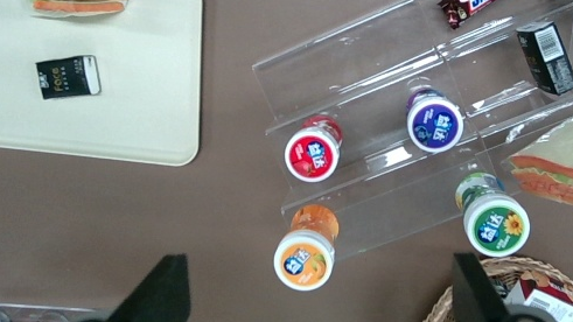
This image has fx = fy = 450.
Relative to the gripper, the green gum located at <496, 218> is on the right.
Along the gripper's pointing direction, the green gum located at <496, 218> lies ahead of the fingertips by 232 mm.
